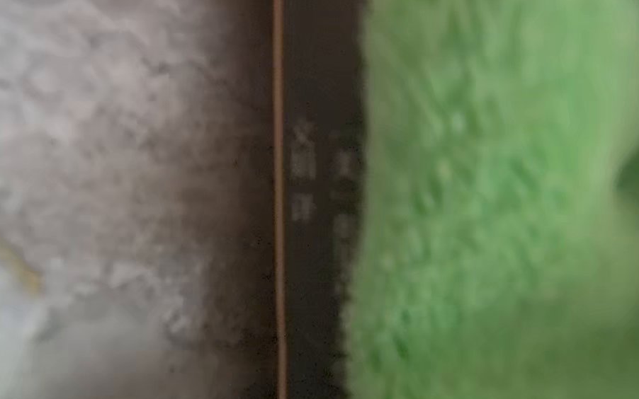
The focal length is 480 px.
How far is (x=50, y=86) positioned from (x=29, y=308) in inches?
0.76

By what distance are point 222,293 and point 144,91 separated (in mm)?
28

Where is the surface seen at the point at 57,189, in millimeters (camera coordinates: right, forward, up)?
(-25, 46, 1)

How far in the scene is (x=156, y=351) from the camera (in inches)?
2.29

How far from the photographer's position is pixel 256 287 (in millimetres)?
75

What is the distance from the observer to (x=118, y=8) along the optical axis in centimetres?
5.0

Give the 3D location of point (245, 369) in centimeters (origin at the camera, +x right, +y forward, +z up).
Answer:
(-1.2, 7.5, -2.6)

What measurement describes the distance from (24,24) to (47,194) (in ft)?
0.045

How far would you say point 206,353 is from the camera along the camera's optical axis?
0.217ft

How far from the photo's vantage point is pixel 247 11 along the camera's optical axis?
6.5 cm

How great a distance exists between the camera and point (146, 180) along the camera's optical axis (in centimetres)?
5.5

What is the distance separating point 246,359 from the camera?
0.075 metres

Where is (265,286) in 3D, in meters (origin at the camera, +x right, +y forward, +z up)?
(-0.009, 0.077, -0.014)

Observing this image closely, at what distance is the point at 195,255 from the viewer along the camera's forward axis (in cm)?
6.2

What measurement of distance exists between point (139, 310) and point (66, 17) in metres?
0.029

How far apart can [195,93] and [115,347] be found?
0.029 meters

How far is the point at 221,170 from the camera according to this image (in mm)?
65

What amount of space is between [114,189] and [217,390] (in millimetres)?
33
